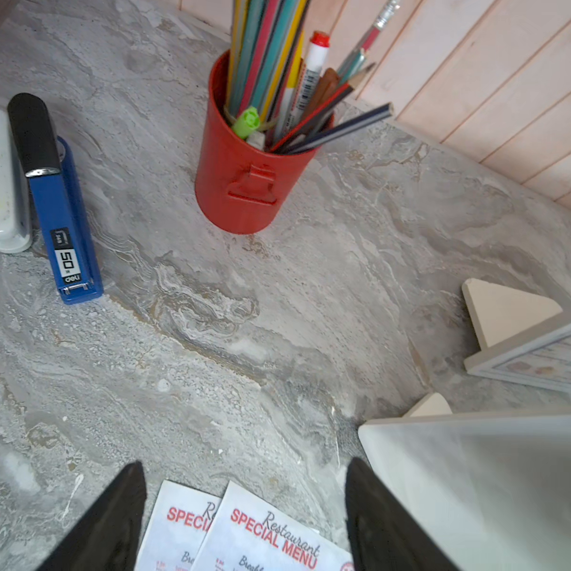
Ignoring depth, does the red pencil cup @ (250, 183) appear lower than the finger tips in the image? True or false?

False.

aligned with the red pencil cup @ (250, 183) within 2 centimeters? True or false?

False

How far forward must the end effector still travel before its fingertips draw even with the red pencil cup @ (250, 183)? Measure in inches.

Roughly 7 inches.

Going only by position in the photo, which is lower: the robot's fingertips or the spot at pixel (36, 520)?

The spot at pixel (36, 520).

